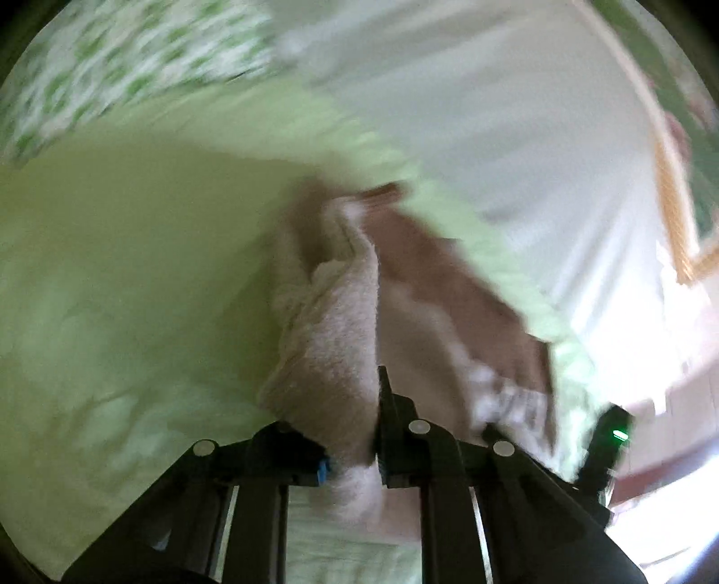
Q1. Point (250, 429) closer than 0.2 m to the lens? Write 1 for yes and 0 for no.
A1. 1

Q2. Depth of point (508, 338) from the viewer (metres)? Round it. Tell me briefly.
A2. Relative to the camera, point (508, 338) sits at a depth of 0.29 m.

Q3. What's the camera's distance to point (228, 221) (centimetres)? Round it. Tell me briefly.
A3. From the viewpoint of this photo, point (228, 221) is 18 cm away.

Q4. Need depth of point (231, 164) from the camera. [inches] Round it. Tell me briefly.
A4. Point (231, 164) is at a depth of 7 in.

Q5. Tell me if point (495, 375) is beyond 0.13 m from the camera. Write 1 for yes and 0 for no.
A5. 1

